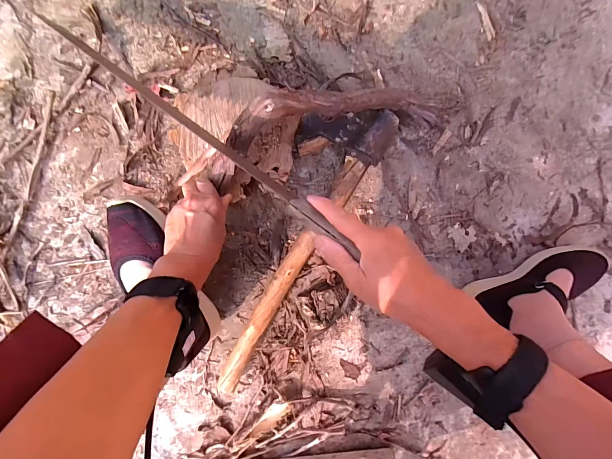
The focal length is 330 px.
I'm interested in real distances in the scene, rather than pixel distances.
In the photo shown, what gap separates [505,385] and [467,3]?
57.7 cm

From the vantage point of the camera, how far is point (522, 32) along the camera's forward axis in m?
0.541

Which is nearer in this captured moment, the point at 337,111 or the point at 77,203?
the point at 337,111

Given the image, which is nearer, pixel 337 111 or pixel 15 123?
pixel 337 111

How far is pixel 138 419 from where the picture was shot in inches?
8.32

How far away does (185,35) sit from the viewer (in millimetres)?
496

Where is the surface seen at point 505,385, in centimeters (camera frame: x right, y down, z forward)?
(14.3, 11.3, 23.5)

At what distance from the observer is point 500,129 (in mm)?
550

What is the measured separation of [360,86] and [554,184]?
1.232 feet

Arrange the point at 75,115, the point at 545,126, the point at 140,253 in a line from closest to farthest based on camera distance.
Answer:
the point at 140,253 → the point at 75,115 → the point at 545,126

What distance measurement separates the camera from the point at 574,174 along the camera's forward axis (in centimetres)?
56.5

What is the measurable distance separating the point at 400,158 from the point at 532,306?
29.1 centimetres

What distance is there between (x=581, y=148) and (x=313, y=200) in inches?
21.62

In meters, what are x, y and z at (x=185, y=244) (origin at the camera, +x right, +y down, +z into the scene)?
(-0.130, 0.016, 0.354)

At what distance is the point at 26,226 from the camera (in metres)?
0.496

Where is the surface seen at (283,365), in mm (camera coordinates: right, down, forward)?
(-38, 227, 545)

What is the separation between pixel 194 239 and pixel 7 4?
0.474 metres

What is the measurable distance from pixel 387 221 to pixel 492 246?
0.188m

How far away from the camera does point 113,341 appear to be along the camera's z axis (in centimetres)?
23.2

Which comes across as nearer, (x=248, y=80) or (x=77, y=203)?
(x=248, y=80)

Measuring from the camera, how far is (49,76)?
48.4 centimetres

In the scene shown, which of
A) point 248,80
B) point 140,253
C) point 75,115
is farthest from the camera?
point 75,115

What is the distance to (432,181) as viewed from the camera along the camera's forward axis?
0.543 m
